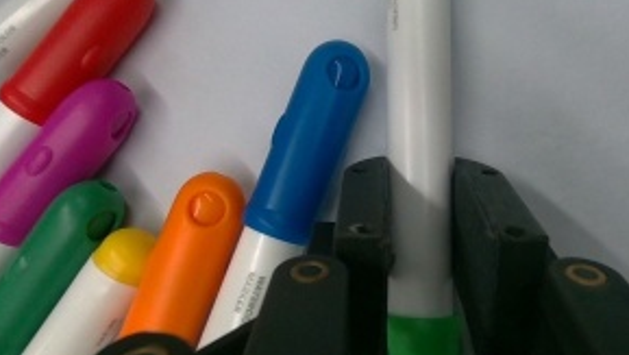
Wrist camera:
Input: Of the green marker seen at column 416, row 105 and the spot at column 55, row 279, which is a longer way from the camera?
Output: Farther: the spot at column 55, row 279
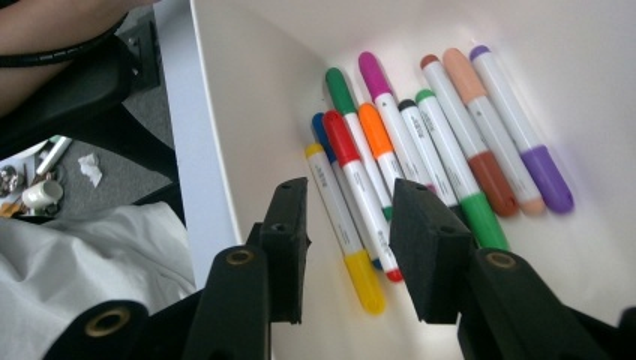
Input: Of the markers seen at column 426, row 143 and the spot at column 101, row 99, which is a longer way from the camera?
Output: Farther: the spot at column 101, row 99
